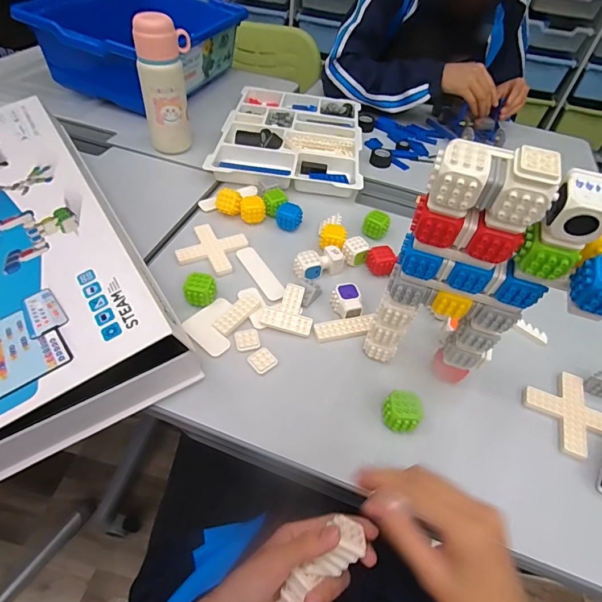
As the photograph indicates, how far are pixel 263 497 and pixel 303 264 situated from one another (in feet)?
0.99

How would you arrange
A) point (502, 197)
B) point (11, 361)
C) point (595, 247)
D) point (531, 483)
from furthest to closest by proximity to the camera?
1. point (531, 483)
2. point (11, 361)
3. point (595, 247)
4. point (502, 197)

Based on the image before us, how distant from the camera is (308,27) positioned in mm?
2038

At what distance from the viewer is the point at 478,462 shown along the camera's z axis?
41.9cm

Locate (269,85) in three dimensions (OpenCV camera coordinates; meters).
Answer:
(-0.087, -0.592, 1.094)

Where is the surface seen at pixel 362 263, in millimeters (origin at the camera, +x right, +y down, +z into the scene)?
(90, -55, 577)

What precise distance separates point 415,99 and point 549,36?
1.57 m

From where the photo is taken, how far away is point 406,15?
968 mm

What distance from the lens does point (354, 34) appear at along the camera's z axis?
93.4cm

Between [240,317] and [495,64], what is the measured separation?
1.05 m

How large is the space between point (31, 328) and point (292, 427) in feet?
0.90

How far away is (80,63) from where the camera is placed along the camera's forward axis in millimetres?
861

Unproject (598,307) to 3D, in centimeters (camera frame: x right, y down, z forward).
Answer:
(20.3, 0.4, 27.2)

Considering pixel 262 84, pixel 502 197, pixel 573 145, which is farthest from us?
pixel 262 84

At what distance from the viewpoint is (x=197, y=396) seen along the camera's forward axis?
42.9 centimetres

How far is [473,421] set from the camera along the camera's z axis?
44.5cm

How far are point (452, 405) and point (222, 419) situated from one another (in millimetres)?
258

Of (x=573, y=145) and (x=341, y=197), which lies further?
(x=573, y=145)

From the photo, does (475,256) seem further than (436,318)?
No

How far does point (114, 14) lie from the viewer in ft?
2.85

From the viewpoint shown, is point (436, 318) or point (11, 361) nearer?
point (11, 361)

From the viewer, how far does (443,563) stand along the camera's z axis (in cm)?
25.7

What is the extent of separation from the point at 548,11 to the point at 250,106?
1.79 metres
